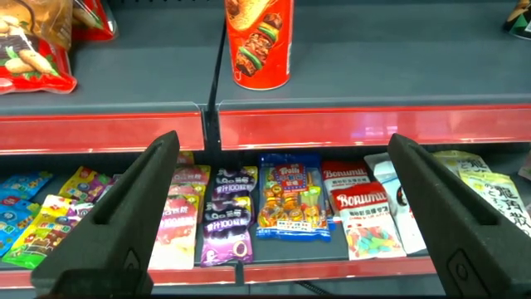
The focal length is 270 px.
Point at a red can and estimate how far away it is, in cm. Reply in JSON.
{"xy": [259, 17], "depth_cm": 24.1}
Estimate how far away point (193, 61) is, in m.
0.342
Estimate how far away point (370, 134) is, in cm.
28.0
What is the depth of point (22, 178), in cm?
72.5
